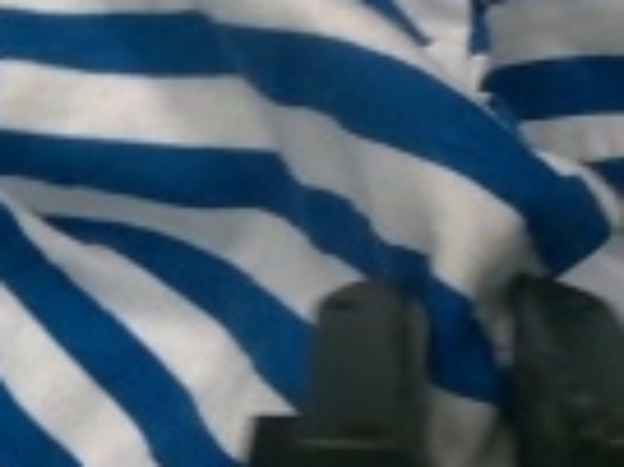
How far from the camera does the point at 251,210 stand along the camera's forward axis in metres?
0.161

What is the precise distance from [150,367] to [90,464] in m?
0.018

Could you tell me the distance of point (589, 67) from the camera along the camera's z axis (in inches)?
5.56

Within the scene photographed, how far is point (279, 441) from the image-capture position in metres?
0.081

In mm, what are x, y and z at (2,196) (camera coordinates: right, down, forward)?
(-53, -6, 176)

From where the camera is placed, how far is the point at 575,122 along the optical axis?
0.482 feet

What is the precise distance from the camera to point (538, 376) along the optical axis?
0.087 m

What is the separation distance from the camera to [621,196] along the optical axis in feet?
0.489

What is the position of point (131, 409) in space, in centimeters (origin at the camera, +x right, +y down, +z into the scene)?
(-2.5, 2.5, 14.4)

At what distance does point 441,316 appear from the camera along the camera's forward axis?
4.21 inches

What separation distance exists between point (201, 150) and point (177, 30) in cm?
1.9

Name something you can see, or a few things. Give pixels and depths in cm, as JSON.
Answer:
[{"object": "fabric", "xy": [455, 358], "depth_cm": 10.4}]

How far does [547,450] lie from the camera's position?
0.084m
